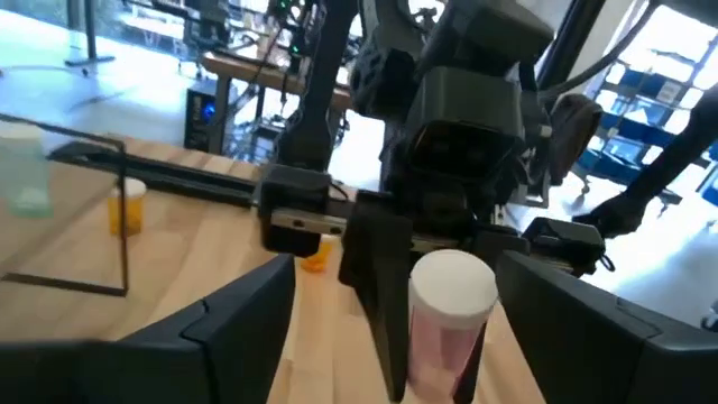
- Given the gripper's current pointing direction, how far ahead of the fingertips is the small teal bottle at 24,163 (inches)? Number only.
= 5.5
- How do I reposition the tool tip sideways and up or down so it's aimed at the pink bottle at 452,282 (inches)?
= right 0.7, down 0.2
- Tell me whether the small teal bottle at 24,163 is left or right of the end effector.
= left
